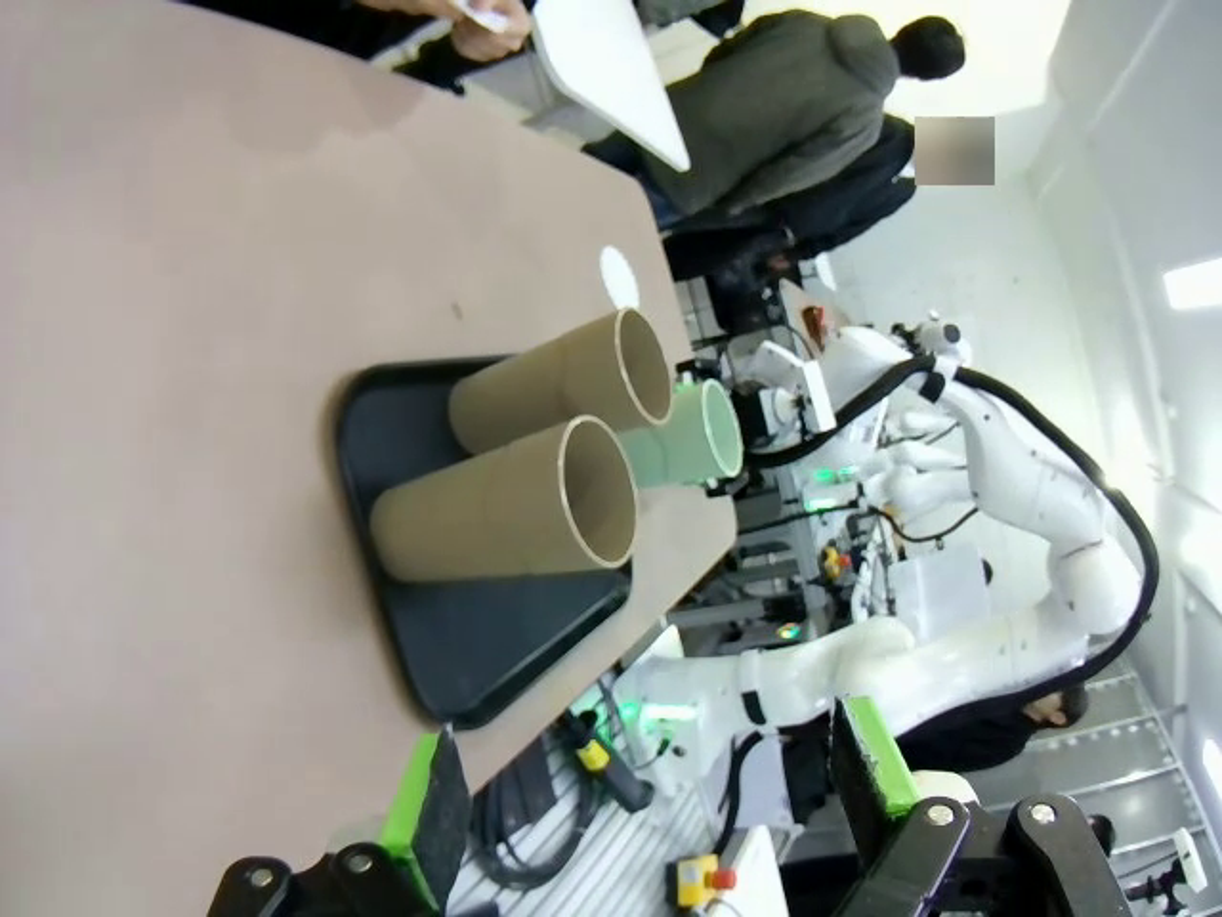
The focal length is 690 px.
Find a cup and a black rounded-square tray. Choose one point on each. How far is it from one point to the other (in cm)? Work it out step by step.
Cup: pixel (541, 505), depth ≈ 34.9 cm
Black rounded-square tray: pixel (472, 640), depth ≈ 46.2 cm
Difference across the image ≈ 11.4 cm
Depth difference = 46.2 − 34.9 = 11.3 cm
Total distance = √(difference across the image² + depth difference²) = √(11.4² + 11.3²) = 16.1 cm
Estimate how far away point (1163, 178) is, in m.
2.50
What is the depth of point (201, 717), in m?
0.33
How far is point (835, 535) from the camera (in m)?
2.44
